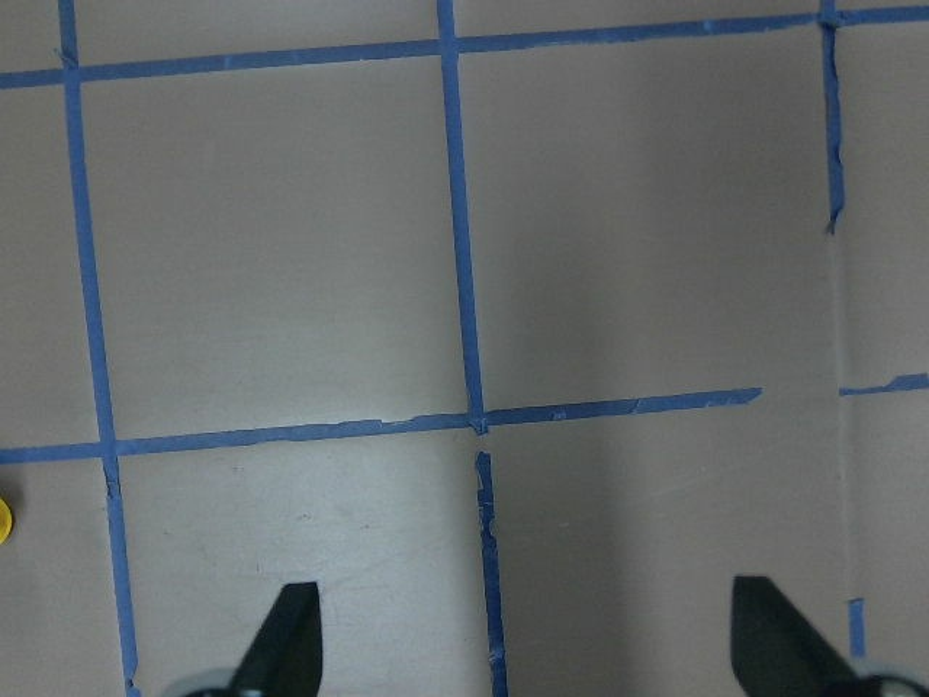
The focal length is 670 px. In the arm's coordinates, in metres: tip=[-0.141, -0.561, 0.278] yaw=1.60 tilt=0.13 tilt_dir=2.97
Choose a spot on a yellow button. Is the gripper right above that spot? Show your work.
Yellow button: pixel (5, 508)
Where the gripper would land: (481, 445)
Offset right in the image ≈ -0.307 m
Offset up in the image ≈ -0.034 m
Image right, in the arm's axes = (cos(yaw), sin(yaw)) = (cos(1.60), sin(1.60)) = (-0.029, 1.000)
Image up, in the arm's axes = (-sin(yaw), cos(yaw)) = (-1.000, -0.029)
Move = offset right * image right + offset up * image up = -0.307 * (-0.029, 1.000) + (-0.034) * (-1.000, -0.029) = (0.043, -0.306) m
Goal = tip + move = (-0.141, -0.561) + (0.043, -0.306) = (-0.098, -0.867) m
Distance to move = sqrt(0.043^2 + (-0.306)^2) = 0.309 m
Lined up (within 0.02 m)? 0.309 >= 0.02, so no
